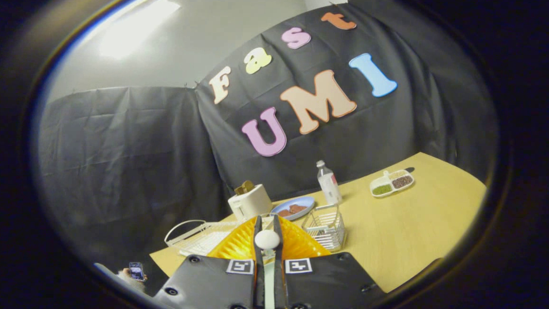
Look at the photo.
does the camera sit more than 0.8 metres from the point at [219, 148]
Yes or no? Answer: Yes
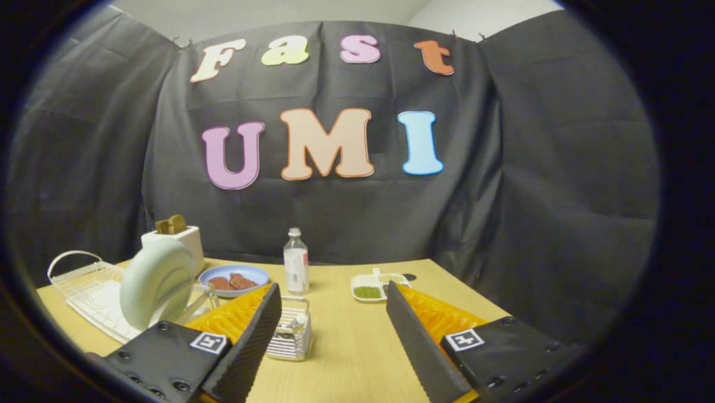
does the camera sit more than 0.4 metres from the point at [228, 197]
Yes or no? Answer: Yes
